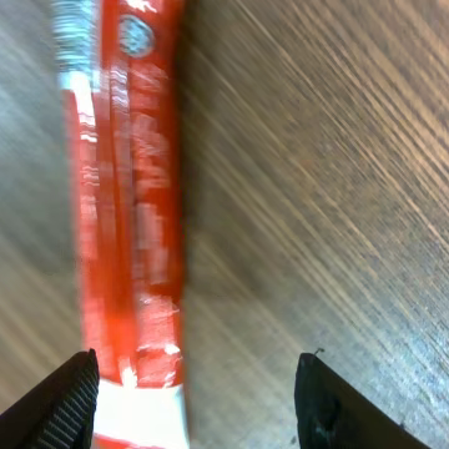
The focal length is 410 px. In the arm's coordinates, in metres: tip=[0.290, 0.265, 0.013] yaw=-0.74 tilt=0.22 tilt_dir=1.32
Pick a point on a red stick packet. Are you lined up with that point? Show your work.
Red stick packet: pixel (115, 33)
Going straight down, the gripper lands at: (204, 319)
Offset right in the picture ≈ -0.021 m
Offset up in the picture ≈ 0.077 m
Picture right, in the arm's axes = (cos(yaw), sin(yaw)) = (cos(-0.74), sin(-0.74)) = (0.738, -0.674)
Picture up, in the arm's axes = (-sin(yaw), cos(yaw)) = (0.674, 0.738)
Move = offset right * picture right + offset up * picture up = -0.021 * (0.738, -0.674) + 0.077 * (0.674, 0.738) = (0.036, 0.071) m
New position = tip + move = (0.290, 0.265) + (0.036, 0.071) = (0.326, 0.336) m
Distance to move = sqrt(0.036^2 + 0.071^2) = 0.080 m
Lined up (within 0.02 m)? 0.080 >= 0.02, so no
